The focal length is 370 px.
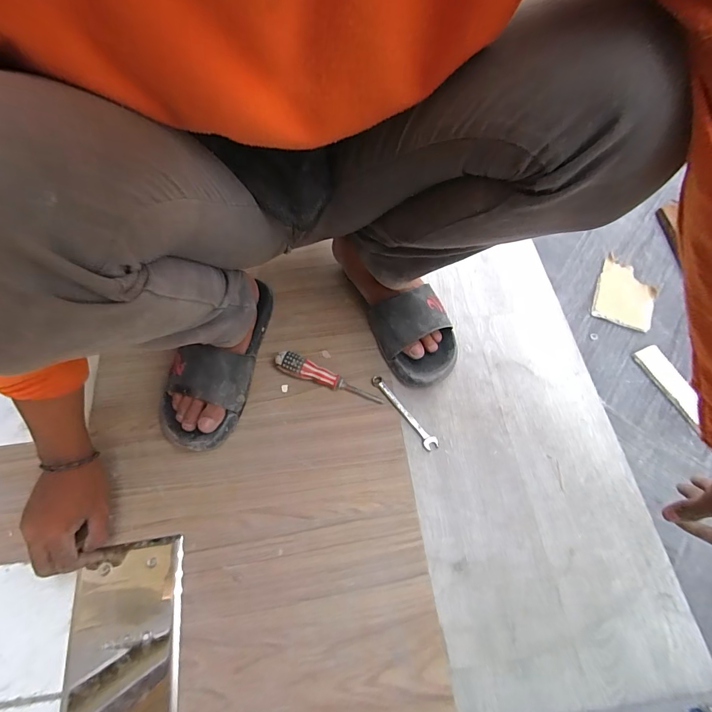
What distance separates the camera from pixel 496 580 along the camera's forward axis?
18.05 inches

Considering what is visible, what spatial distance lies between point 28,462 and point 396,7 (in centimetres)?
67.1

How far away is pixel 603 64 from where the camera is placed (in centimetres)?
18.9

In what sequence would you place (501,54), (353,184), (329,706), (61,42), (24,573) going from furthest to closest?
(24,573), (329,706), (353,184), (501,54), (61,42)

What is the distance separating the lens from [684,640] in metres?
0.431

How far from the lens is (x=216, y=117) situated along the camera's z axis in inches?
9.91

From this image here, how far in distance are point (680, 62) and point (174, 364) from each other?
1.840 feet

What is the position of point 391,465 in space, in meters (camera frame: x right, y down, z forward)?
(0.050, 0.152, 0.516)

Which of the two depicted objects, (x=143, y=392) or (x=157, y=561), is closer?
(x=157, y=561)

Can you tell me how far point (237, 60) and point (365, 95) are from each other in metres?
0.084

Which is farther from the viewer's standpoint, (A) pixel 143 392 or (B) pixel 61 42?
(A) pixel 143 392

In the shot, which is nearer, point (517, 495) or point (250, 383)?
point (517, 495)

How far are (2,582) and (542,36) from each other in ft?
2.494

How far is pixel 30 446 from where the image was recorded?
1.739 ft

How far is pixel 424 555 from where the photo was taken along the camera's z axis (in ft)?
1.549

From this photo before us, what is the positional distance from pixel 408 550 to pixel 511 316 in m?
0.389

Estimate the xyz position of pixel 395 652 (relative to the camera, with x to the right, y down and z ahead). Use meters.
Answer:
(0.046, 0.343, 0.429)

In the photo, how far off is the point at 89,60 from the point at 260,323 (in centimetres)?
40.0

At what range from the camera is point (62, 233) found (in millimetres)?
164

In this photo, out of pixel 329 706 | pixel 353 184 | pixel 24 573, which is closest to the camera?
pixel 353 184

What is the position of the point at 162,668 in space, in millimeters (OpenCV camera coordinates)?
(-223, 359, 427)

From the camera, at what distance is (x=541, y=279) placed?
633 mm

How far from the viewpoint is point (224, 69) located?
8.84 inches
